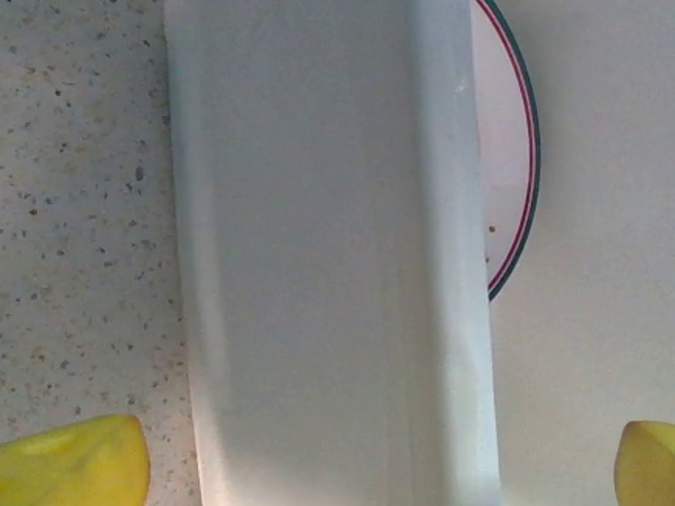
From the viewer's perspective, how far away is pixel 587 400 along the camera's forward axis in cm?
30.8

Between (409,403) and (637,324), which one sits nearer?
(409,403)

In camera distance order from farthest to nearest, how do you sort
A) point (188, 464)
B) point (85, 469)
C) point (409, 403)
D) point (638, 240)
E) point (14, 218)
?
point (638, 240), point (188, 464), point (14, 218), point (409, 403), point (85, 469)

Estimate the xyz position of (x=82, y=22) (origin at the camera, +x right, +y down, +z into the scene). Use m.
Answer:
(-0.097, -0.088, 0.232)

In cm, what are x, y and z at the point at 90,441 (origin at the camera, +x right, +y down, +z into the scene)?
(-3.3, 2.5, 8.3)

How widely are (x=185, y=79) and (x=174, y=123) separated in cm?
2.1

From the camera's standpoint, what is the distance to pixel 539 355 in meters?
0.327

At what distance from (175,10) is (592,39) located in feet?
0.649

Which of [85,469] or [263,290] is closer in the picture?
[85,469]

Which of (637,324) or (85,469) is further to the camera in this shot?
(637,324)

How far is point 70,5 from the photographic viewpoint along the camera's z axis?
229 mm

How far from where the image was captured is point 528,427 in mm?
338

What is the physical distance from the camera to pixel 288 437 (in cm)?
16.9

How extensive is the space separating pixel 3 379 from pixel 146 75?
0.126 meters

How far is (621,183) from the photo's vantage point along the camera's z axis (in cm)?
28.6

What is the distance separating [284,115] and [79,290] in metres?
0.124

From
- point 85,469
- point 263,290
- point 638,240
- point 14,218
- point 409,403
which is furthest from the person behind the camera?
point 638,240

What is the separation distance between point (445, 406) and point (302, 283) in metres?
0.065

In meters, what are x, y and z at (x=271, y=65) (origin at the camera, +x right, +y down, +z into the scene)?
(-0.017, -0.050, 0.161)

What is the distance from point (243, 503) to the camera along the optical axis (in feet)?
0.686

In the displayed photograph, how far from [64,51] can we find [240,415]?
0.490 feet

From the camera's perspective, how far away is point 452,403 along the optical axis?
9.6cm

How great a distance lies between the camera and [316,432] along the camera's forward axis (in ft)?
0.503
